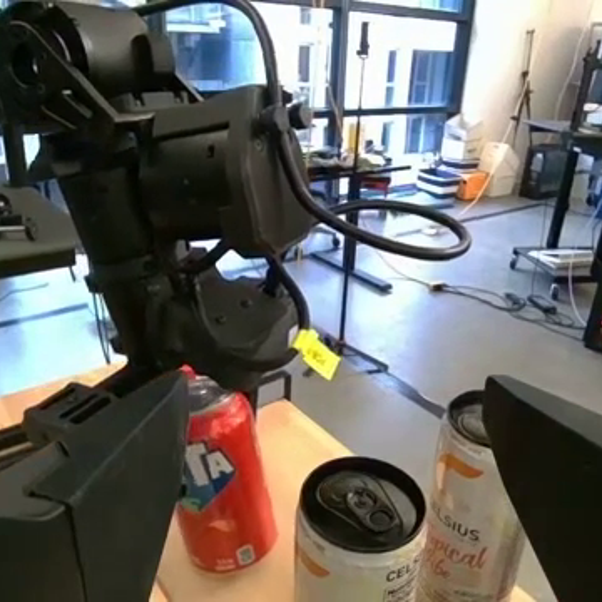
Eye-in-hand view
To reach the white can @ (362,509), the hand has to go right.
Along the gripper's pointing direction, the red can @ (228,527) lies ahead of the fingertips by 18.3 cm.
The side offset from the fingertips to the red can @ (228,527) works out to 5.8 cm to the left.
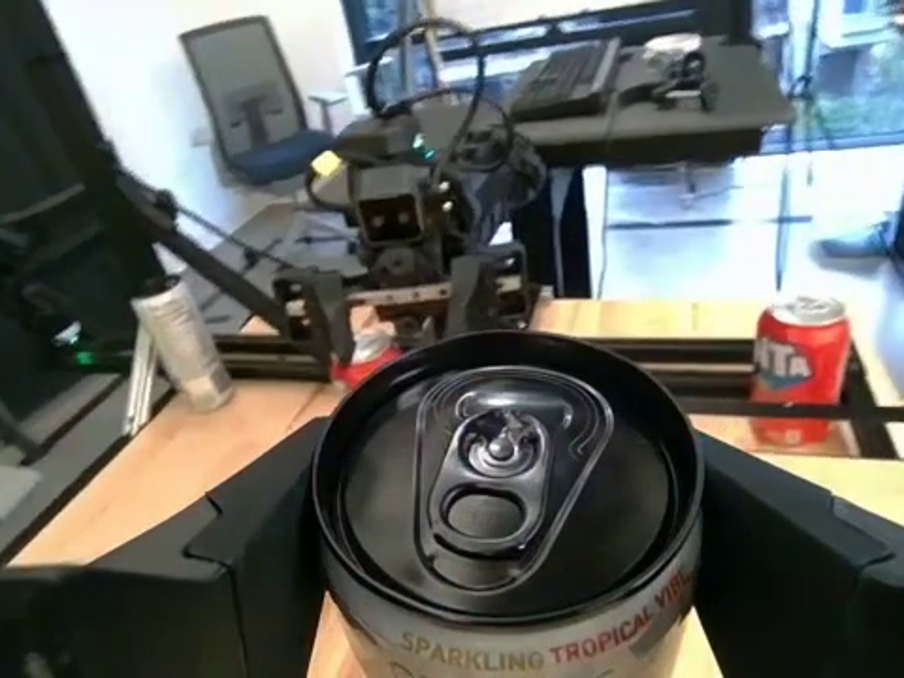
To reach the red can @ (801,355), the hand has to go right.
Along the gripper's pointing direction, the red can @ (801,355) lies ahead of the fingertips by 32.9 cm.
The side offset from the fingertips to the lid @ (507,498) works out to 0.3 cm to the left.
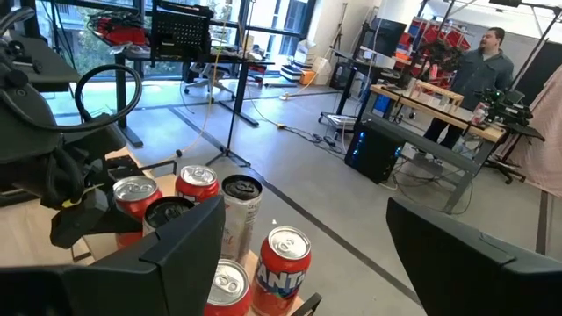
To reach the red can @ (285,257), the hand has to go left.
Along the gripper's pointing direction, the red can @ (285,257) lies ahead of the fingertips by 17.5 cm.
